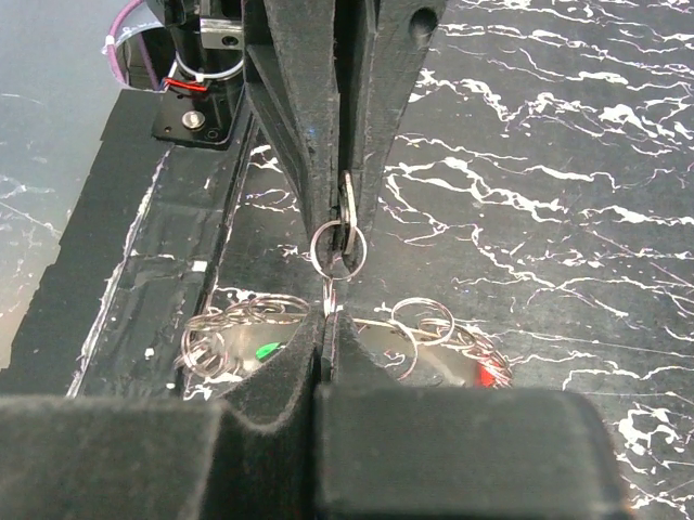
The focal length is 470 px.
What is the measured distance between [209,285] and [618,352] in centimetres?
31.9

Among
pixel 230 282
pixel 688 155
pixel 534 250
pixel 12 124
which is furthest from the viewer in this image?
pixel 688 155

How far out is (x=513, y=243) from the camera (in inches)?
15.56

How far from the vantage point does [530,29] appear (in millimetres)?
525

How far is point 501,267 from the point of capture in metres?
0.38

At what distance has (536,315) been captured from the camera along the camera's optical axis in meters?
0.37

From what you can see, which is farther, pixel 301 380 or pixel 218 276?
pixel 218 276

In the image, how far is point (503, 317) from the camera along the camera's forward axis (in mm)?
363

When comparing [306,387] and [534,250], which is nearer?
[306,387]

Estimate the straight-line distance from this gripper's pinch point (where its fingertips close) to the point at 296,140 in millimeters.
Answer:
58

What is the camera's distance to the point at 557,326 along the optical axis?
362 mm

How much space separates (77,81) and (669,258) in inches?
22.13

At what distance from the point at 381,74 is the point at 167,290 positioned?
28.2cm

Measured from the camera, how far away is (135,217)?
383mm

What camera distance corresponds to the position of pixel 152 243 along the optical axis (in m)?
0.38

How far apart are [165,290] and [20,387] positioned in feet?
0.37

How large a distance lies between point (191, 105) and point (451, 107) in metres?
0.25

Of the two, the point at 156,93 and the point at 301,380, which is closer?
the point at 301,380

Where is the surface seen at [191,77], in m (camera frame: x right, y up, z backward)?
(-0.145, 0.171, -0.441)

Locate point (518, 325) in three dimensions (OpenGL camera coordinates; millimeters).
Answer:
(133, -51, -361)

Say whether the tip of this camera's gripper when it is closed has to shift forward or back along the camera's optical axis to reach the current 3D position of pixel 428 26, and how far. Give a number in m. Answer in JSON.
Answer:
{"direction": "back", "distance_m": 0.024}

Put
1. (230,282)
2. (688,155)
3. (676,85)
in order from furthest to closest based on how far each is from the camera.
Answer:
(676,85) → (688,155) → (230,282)

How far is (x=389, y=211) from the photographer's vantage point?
401 millimetres

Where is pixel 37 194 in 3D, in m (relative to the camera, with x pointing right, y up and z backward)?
(-0.255, 0.054, -0.388)

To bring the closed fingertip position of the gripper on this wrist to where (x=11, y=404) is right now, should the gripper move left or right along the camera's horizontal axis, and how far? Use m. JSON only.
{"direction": "left", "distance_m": 0.018}

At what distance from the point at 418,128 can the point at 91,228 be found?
0.30 m

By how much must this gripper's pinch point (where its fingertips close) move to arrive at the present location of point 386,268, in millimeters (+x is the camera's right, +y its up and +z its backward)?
(38, 13, -228)
